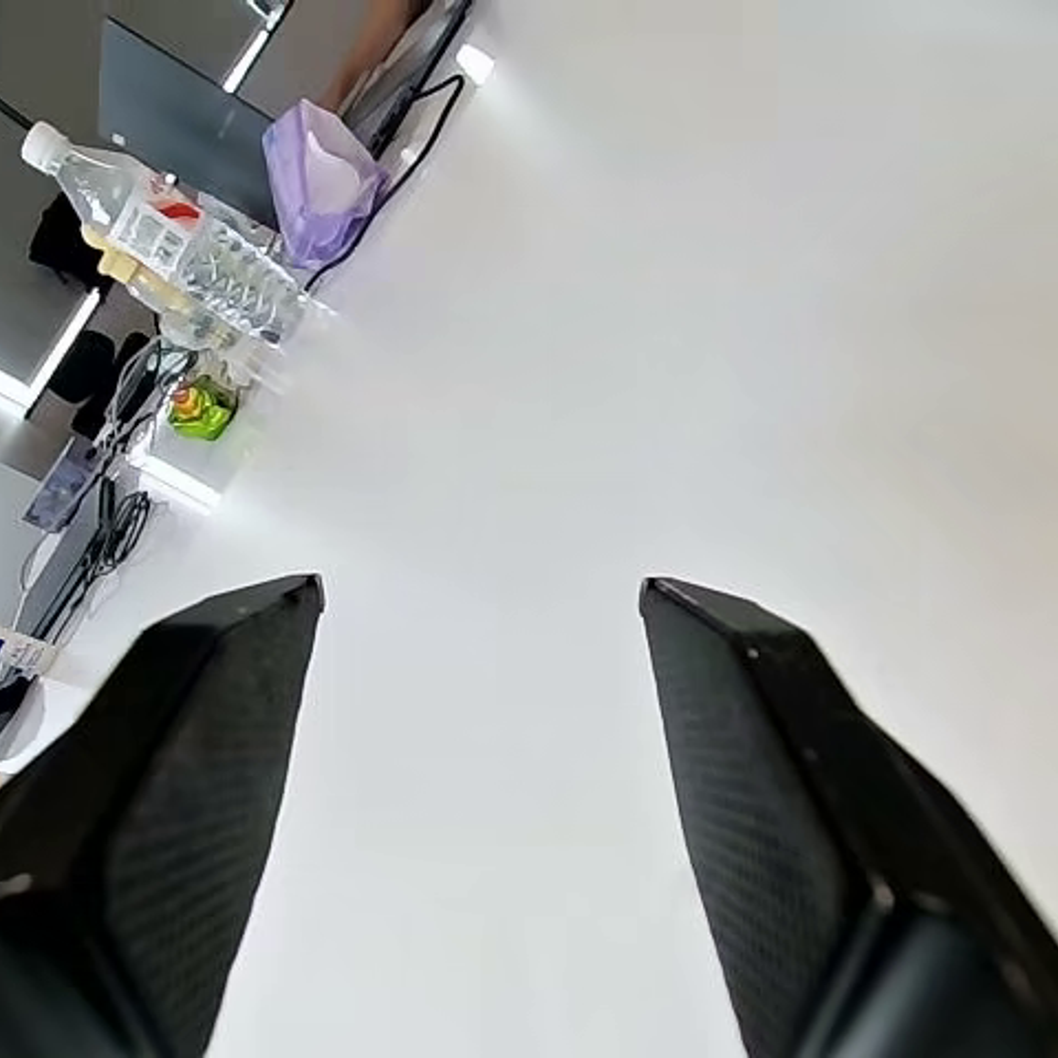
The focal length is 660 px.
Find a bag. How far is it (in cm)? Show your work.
Position in the image: (314, 177)
Opposite edges: (263, 134), (354, 233)
Span in the image = √((354 − 263)² + (233 − 134)²) = 134 px
Physical span ≈ 11.9 cm
Distance from the camera = focal length × physical span ÷ span in the image = 660 × 11.9 ÷ 134 = 58.6 cm
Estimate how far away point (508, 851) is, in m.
0.16
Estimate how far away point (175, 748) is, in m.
0.06
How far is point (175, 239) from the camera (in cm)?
53.0
